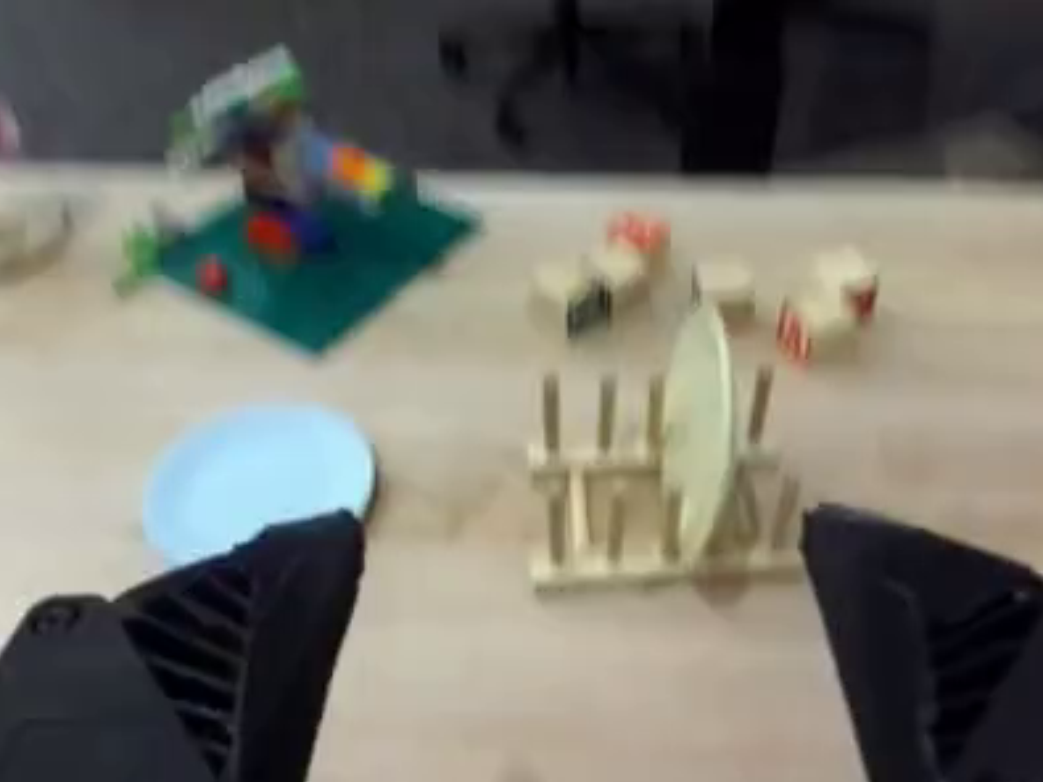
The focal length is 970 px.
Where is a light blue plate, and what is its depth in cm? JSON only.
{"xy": [275, 463], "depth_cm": 49.9}
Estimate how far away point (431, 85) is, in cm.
253.4
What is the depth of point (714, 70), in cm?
219.4
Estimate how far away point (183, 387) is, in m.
0.543
